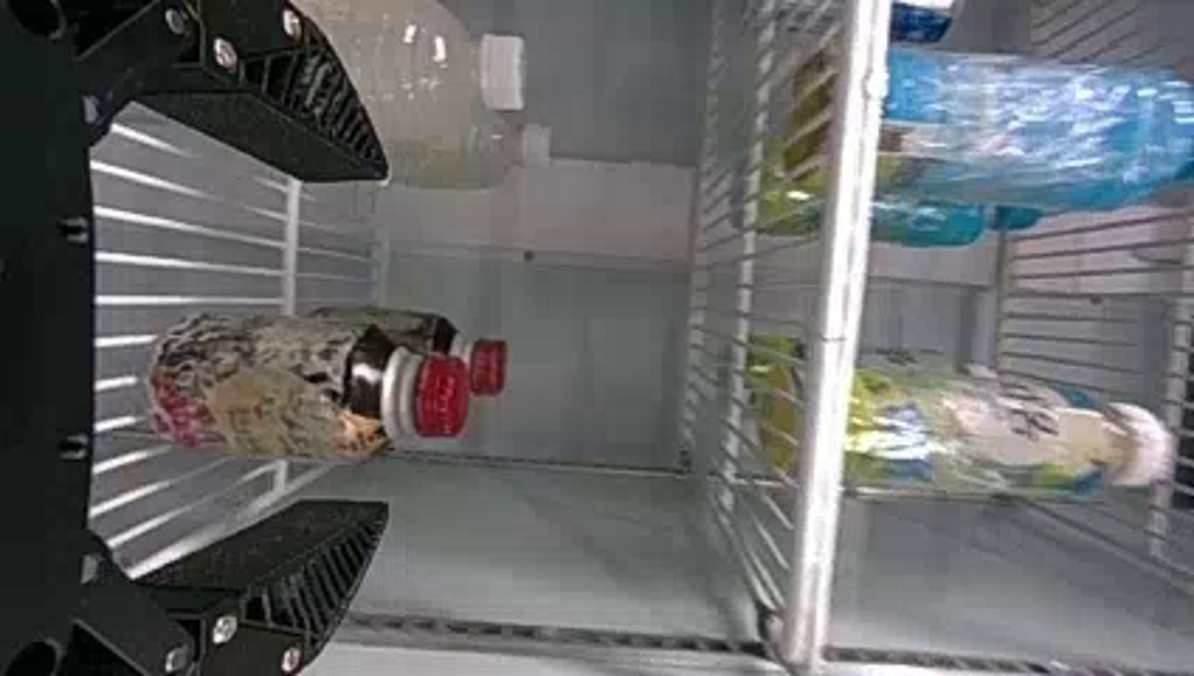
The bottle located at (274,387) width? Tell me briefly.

Something like 6.0 centimeters.

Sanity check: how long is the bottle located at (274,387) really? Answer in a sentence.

It's 13.3 centimeters long.

